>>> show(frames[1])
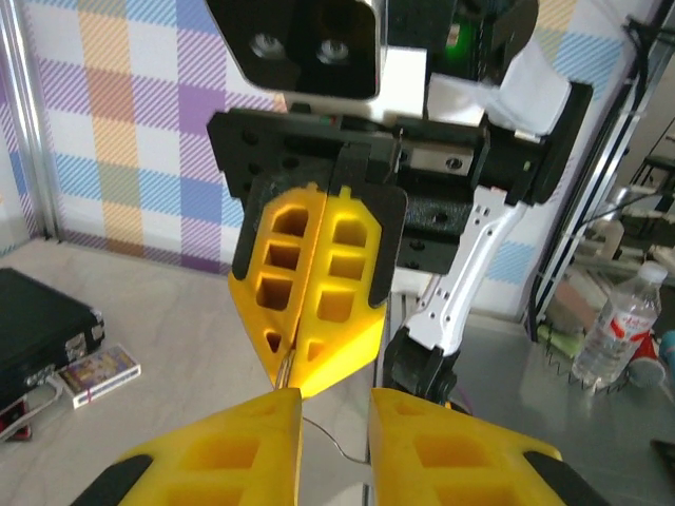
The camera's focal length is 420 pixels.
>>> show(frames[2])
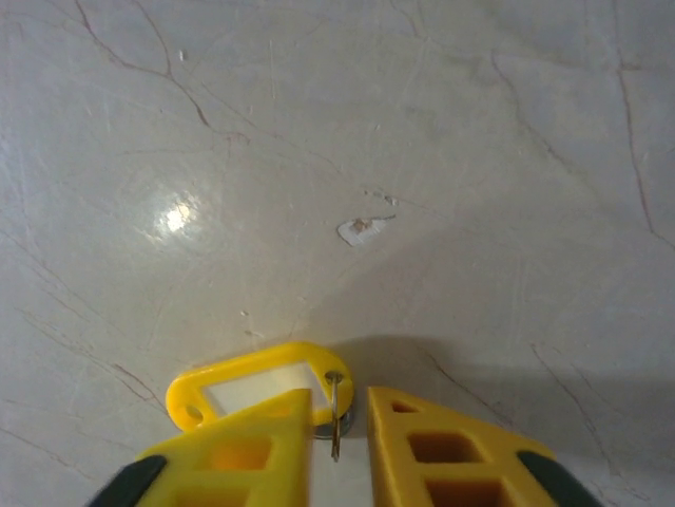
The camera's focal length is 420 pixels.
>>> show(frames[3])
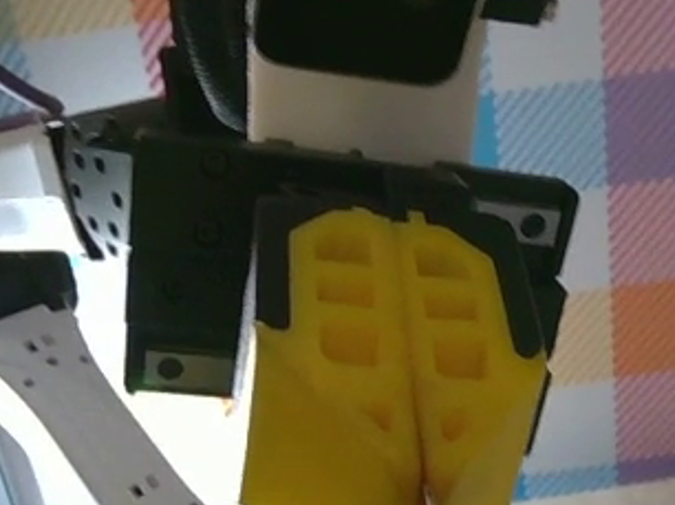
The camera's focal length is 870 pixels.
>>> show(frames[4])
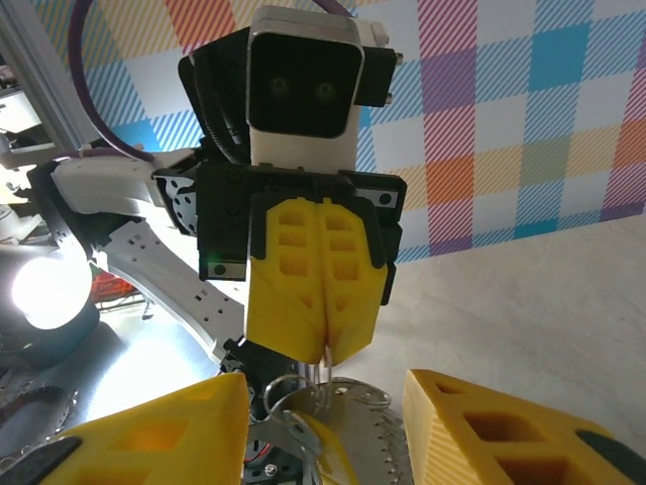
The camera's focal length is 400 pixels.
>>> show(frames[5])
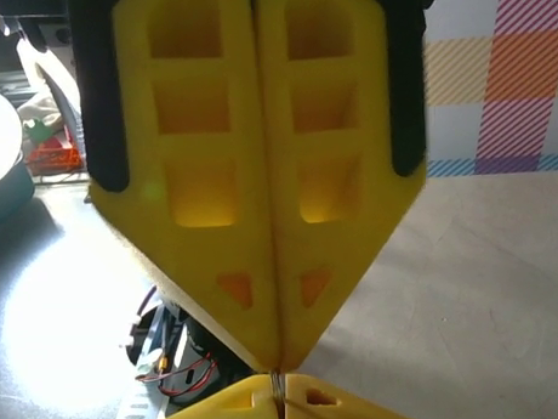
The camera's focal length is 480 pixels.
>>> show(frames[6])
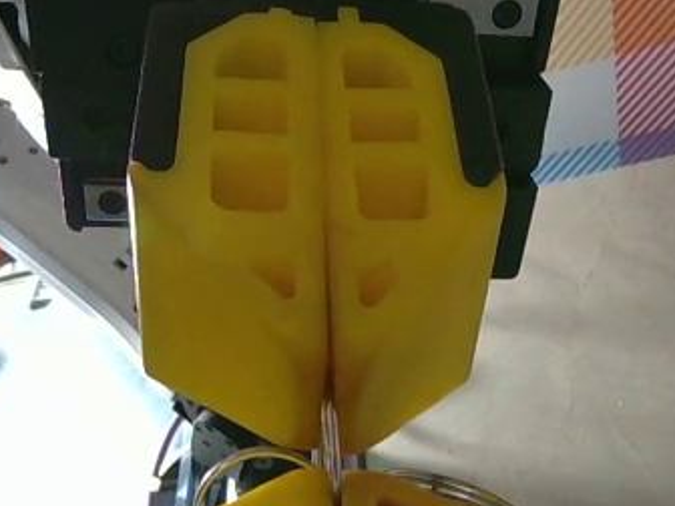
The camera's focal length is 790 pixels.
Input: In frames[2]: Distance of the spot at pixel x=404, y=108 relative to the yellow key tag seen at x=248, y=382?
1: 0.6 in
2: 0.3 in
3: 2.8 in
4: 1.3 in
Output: 3
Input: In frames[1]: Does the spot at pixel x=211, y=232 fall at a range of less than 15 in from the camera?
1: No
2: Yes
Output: 1
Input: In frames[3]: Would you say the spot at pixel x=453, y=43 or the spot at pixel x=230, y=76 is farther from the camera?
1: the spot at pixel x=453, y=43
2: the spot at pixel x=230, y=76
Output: 2
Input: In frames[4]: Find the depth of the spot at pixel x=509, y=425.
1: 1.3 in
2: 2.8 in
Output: 2
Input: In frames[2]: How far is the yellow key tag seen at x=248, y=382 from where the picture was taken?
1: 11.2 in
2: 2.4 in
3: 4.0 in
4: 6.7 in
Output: 3
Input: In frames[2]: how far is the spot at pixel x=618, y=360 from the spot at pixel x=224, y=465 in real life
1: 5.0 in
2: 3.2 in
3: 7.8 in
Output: 2
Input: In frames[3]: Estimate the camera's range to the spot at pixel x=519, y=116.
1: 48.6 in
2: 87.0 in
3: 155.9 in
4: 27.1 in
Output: 4
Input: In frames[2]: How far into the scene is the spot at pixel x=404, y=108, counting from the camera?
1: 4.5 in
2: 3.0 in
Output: 2
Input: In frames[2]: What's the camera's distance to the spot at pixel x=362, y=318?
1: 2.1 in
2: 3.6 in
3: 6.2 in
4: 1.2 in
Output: 2
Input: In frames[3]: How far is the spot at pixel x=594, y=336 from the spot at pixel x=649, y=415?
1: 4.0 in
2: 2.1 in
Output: 1
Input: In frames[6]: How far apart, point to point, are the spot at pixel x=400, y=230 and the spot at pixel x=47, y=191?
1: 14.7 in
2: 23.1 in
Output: 1
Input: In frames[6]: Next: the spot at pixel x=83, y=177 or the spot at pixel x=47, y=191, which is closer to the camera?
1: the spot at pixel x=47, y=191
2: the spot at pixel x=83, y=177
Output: 2
